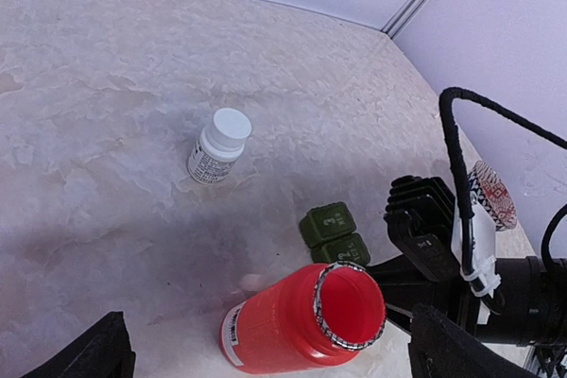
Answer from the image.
Q1. Going sideways from the left border of the picture to the small white bottle at <221, 142>, would the path cross the red bottle at <317, 317>'s horizontal position?
A: yes
B: no
A1. B

Q2. If the arm must approach the small white bottle at <221, 142> from the side without crossing over the red bottle at <317, 317> in the image, should it come from the left or right?
A: right
B: left
A2. B

